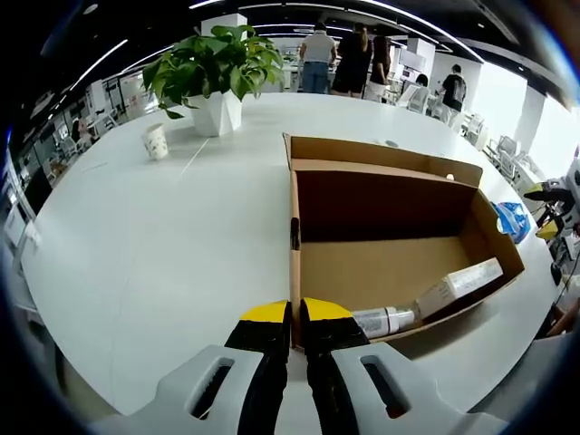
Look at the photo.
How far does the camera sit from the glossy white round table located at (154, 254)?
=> 21.7 cm.
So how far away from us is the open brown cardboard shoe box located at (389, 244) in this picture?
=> 22.9 cm.
